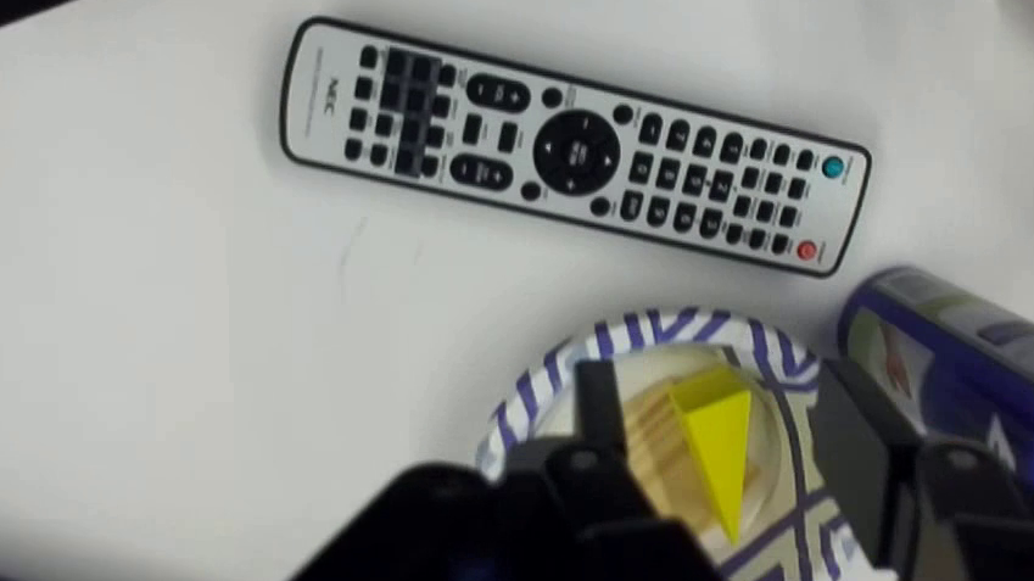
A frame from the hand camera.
Operator: Need the remote's length.
Robot: 0.214 m.
Operator: How much distance lies between the yellow block @ [710, 397] and the remote @ [418, 115], point to point?
Robot: 0.150 m.
Operator: Does the remote measure less than 0.08 m from side to side?
Robot: Yes.
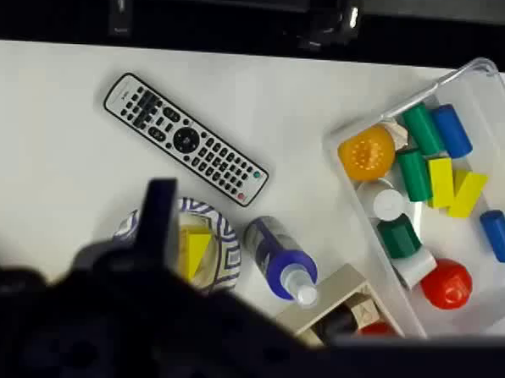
Operator: How much distance lies between the remote @ [137, 105] and the yellow block @ [468, 178], point to point?
Robot: 0.422 m.
